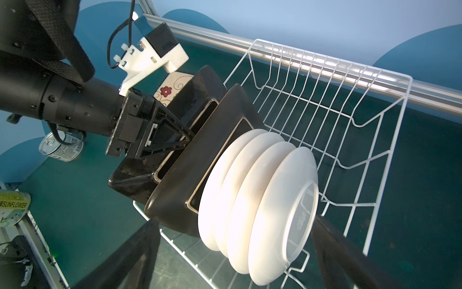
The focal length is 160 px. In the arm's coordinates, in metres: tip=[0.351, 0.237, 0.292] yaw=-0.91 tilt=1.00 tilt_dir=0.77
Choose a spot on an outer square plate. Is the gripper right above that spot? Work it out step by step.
Outer square plate: at (135, 180)
Where the gripper would land: (246, 227)
Error right in the picture ~ -0.142 m
Error up in the picture ~ 0.052 m
Picture right, in the arm's axes = (cos(yaw), sin(yaw)) = (cos(-0.91), sin(-0.91)) = (0.614, -0.790)
Picture up, in the arm's axes = (-sin(yaw), cos(yaw)) = (0.790, 0.614)
Move = error right * picture right + error up * picture up = -0.142 * (0.614, -0.790) + 0.052 * (0.790, 0.614) = (-0.046, 0.144) m
Target = tip + move = (0.351, 0.237) + (-0.046, 0.144) = (0.305, 0.381) m
Length of the move = sqrt((-0.046)**2 + 0.144**2) = 0.151 m
Lined up (within 0.02 m)? 0.151 >= 0.02, so no
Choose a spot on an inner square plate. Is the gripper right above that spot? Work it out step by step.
Inner square plate: at (175, 200)
Where the gripper would land: (246, 227)
Error right in the picture ~ -0.082 m
Error up in the picture ~ 0.027 m
Picture right, in the arm's axes = (cos(yaw), sin(yaw)) = (cos(-0.91), sin(-0.91)) = (0.614, -0.790)
Picture up, in the arm's axes = (-sin(yaw), cos(yaw)) = (0.790, 0.614)
Move = error right * picture right + error up * picture up = -0.082 * (0.614, -0.790) + 0.027 * (0.790, 0.614) = (-0.029, 0.081) m
Target = tip + move = (0.351, 0.237) + (-0.029, 0.081) = (0.322, 0.318) m
Length of the move = sqrt((-0.029)**2 + 0.081**2) = 0.086 m
Lined up (within 0.02 m)? 0.086 >= 0.02, so no
